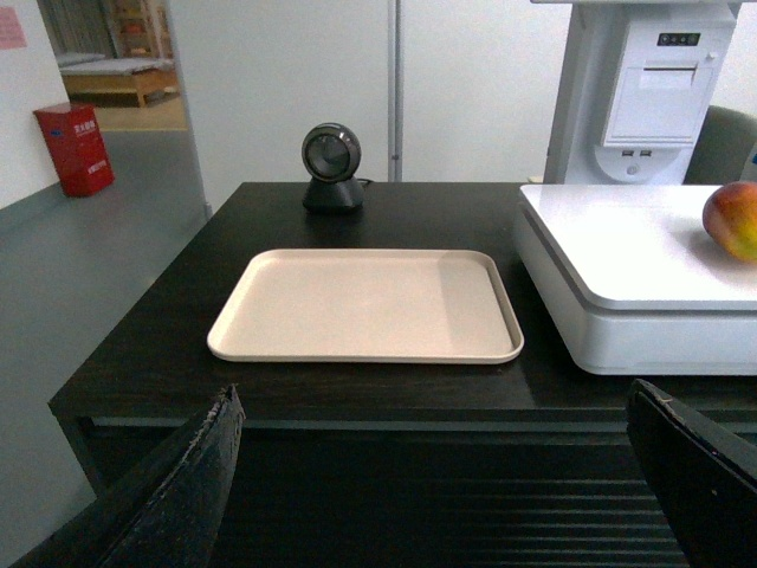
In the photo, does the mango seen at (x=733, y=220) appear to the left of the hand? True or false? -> false
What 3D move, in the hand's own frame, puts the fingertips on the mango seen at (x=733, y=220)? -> right by 29.0 cm / down by 8.2 cm / forward by 30.7 cm
